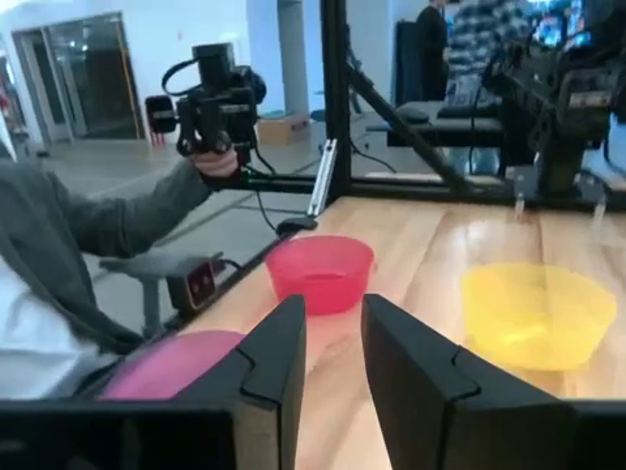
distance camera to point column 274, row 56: 195.2 inches
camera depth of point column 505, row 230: 23.2 inches
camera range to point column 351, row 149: 29.8 inches
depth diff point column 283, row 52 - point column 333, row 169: 166.5 inches
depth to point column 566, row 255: 20.1 inches
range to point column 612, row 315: 13.1 inches
